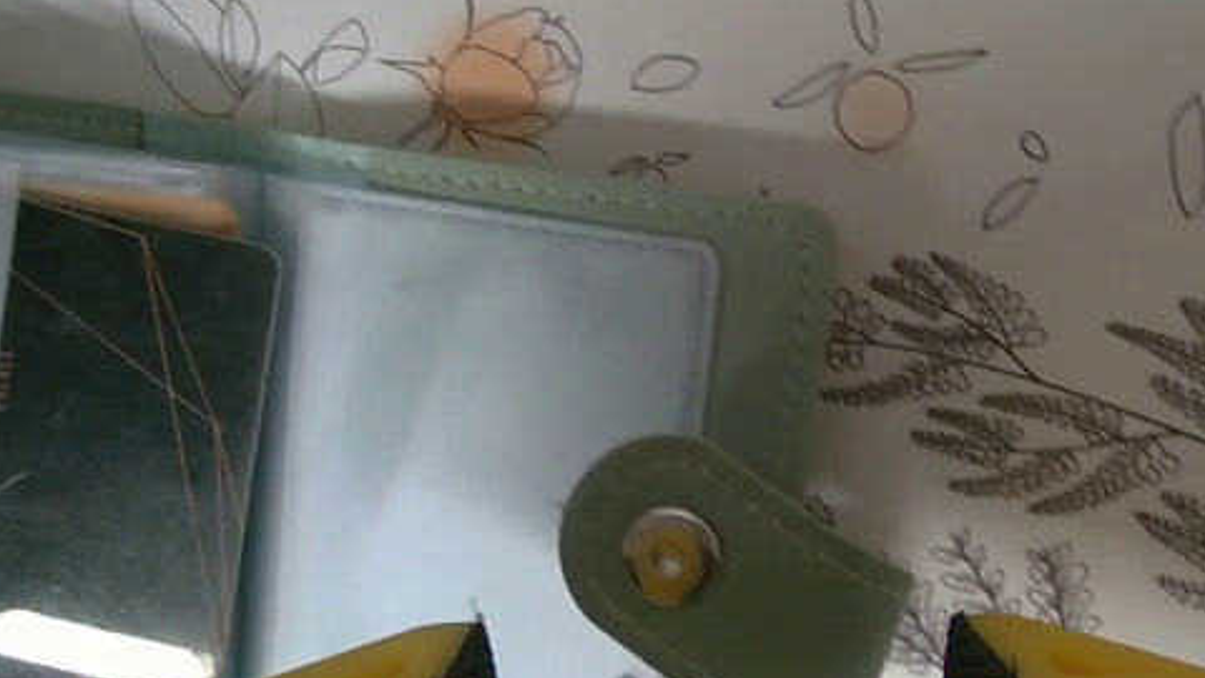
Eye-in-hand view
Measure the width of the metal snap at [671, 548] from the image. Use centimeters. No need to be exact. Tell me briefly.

Width-wise, the metal snap at [671, 548] comes in at 1 cm.

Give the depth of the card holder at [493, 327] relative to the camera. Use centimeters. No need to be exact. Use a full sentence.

The z-distance from the camera to the card holder at [493, 327] is 12 cm.

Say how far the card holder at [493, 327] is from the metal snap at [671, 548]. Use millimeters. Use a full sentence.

The direct distance between the card holder at [493, 327] and the metal snap at [671, 548] works out to 37 mm.

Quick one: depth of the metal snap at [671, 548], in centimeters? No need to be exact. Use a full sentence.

Along the camera's viewing axis, the metal snap at [671, 548] is 10 cm out.

